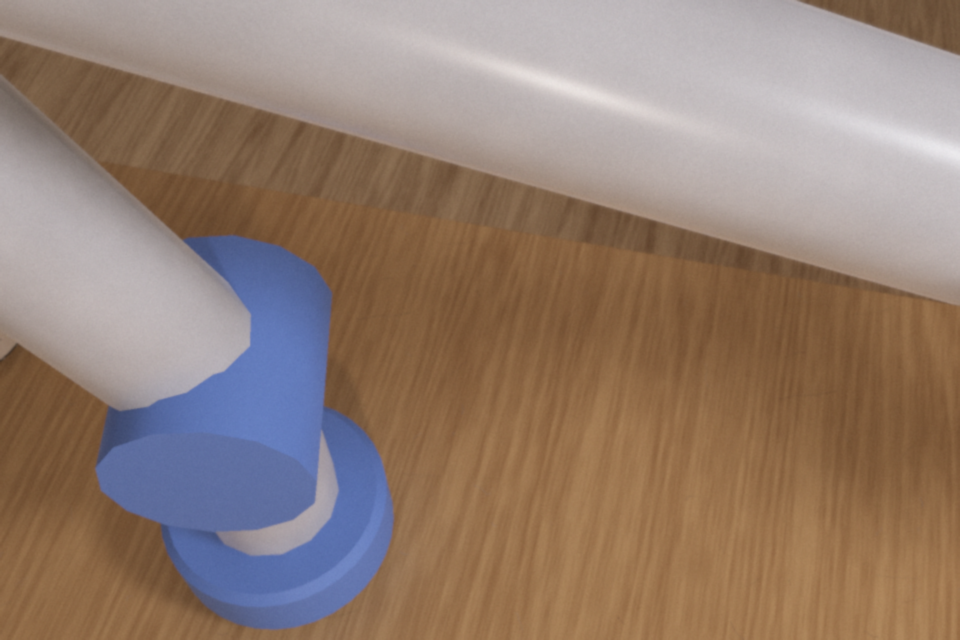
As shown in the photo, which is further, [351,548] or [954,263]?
[351,548]

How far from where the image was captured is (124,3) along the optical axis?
21.6 cm

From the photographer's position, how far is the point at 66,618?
0.491 meters

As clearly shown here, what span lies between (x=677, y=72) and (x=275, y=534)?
0.290 m

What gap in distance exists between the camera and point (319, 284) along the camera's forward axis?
42.1cm

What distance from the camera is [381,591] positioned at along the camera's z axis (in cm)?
49.1

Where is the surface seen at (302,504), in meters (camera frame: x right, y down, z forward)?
(-0.065, 0.068, 0.399)

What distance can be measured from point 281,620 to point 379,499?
66 millimetres

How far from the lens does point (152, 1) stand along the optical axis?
0.709ft

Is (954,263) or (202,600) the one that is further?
(202,600)

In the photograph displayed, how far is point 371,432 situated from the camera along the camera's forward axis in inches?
21.24

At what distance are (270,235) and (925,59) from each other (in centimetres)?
42.7

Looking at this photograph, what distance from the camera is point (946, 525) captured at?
1.628 ft

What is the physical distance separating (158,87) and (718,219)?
6.114 feet

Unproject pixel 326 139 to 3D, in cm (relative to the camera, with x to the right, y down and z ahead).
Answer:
(-26.3, -30.9, 186.5)

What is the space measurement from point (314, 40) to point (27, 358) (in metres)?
0.417

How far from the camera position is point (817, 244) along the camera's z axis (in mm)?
260

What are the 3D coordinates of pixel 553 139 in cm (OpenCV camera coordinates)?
(1.6, -3.9, 23.7)

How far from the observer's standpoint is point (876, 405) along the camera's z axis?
21.03 inches

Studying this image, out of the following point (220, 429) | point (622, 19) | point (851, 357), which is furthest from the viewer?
point (851, 357)

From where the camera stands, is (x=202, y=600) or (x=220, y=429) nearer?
(x=220, y=429)

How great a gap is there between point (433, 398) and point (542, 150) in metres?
0.321

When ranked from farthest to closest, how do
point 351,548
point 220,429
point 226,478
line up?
point 351,548
point 226,478
point 220,429
